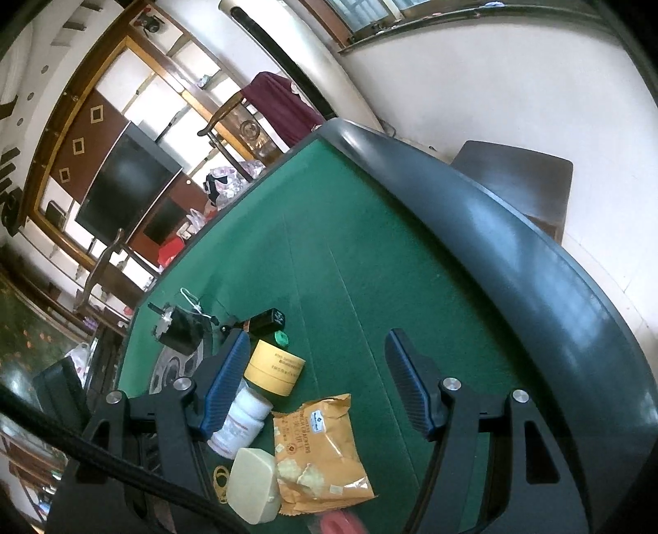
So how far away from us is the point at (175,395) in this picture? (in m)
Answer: The camera is 0.063 metres from the point at (175,395).
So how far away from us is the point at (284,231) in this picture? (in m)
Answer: The camera is 0.346 metres from the point at (284,231).
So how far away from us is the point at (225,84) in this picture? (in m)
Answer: The camera is 1.508 metres from the point at (225,84).
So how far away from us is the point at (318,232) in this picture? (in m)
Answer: The camera is 0.294 metres from the point at (318,232).
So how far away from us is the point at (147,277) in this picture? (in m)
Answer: The camera is 2.424 metres from the point at (147,277).
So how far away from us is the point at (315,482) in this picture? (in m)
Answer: The camera is 0.105 metres from the point at (315,482).
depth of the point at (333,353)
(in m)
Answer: The depth is 0.187 metres.
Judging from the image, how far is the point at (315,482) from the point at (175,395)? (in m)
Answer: I'd say 0.099 metres.
